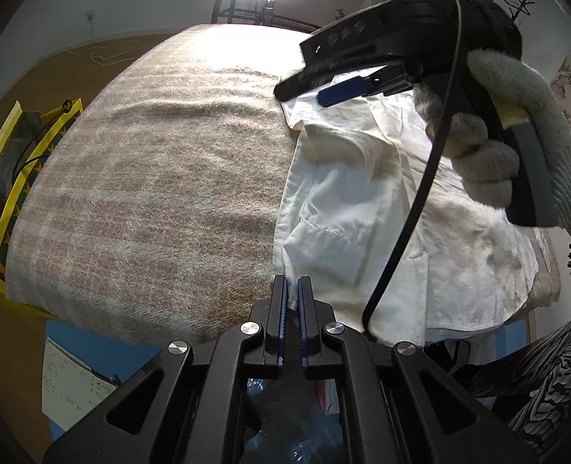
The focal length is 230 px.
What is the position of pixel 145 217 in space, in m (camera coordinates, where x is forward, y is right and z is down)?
(0.143, -0.099, -0.010)

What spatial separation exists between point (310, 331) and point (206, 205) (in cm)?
11.4

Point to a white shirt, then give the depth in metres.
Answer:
[383, 212], 0.161 metres

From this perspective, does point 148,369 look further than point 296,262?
No

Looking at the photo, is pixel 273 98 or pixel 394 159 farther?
pixel 273 98

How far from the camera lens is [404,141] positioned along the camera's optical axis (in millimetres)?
239

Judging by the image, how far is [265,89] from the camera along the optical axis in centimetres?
23.8

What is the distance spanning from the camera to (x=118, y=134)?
17.3cm

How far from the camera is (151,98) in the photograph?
20.4 cm

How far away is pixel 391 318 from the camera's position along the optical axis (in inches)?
5.24

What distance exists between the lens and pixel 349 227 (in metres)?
0.153

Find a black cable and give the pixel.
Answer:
[418,207]

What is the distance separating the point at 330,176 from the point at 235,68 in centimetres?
22.6

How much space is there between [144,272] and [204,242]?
0.148ft

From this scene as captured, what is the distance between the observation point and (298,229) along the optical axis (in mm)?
149

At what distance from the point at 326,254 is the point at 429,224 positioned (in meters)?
0.116

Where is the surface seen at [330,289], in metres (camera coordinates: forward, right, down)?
(0.144, 0.029, 0.037)

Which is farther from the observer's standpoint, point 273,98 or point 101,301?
point 273,98

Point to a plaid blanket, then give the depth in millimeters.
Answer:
[157,174], 160 millimeters

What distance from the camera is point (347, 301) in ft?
0.472
